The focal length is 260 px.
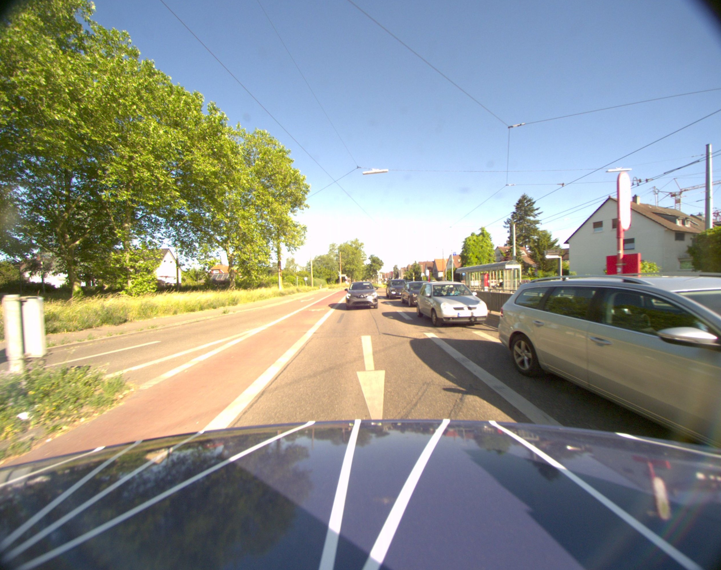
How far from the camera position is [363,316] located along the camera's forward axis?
42.4 ft

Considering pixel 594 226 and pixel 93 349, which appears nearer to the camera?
pixel 93 349

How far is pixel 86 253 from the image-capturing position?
21.8 metres

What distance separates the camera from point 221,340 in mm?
8214

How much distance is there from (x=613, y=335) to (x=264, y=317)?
1344 cm

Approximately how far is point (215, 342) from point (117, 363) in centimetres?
227

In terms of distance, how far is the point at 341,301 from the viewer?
21929mm

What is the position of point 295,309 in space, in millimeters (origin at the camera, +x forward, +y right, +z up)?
(17595, -4370, -1624)

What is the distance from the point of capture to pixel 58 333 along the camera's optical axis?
893 centimetres

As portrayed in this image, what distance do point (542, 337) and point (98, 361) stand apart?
9.55 metres

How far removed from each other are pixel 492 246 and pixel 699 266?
41321mm

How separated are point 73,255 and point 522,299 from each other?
104 ft

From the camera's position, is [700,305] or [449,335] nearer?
[700,305]

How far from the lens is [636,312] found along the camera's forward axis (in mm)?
2544

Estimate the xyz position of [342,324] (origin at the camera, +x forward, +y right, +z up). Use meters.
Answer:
(10.27, -0.72, -1.57)

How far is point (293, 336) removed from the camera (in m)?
8.44

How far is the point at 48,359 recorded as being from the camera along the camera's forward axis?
688 centimetres

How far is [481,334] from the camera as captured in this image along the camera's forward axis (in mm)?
7909

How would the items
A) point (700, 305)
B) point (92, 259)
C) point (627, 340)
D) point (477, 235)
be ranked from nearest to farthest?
point (700, 305)
point (627, 340)
point (92, 259)
point (477, 235)

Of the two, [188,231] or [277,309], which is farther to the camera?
[188,231]

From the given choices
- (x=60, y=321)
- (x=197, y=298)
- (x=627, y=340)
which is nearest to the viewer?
(x=627, y=340)

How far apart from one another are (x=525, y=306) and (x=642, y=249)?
137 feet

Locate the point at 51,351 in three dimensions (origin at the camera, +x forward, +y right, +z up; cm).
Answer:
(731, -877, -188)
